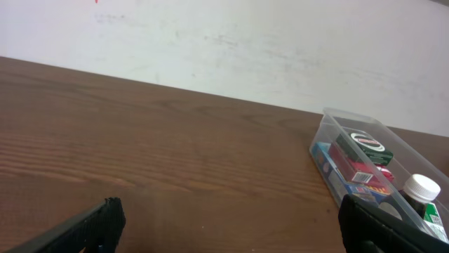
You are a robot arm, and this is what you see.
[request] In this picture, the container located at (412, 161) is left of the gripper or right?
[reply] right
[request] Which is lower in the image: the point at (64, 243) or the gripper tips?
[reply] the point at (64, 243)
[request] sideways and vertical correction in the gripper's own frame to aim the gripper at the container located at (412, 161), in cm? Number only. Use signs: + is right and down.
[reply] [31.3, 14.6]
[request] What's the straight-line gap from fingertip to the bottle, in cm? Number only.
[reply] 29.1
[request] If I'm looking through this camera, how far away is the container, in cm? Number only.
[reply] 37.9
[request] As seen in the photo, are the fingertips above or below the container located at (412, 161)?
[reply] below
